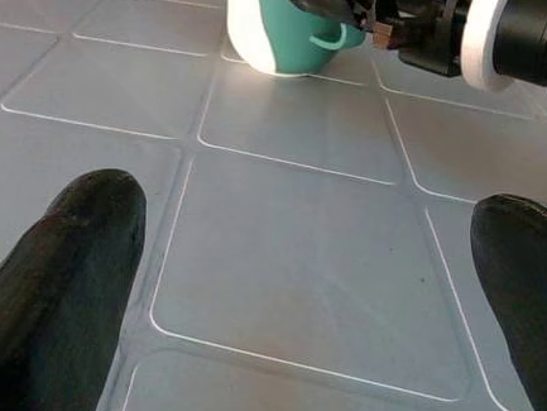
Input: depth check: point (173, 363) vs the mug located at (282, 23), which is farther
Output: the mug located at (282, 23)
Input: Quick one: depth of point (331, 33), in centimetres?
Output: 29.2 cm
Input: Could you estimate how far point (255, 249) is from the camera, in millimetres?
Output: 198 mm
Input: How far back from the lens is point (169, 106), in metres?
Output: 0.277 m
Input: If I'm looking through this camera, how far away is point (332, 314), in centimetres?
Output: 17.8 cm
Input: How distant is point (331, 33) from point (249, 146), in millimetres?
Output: 92 mm
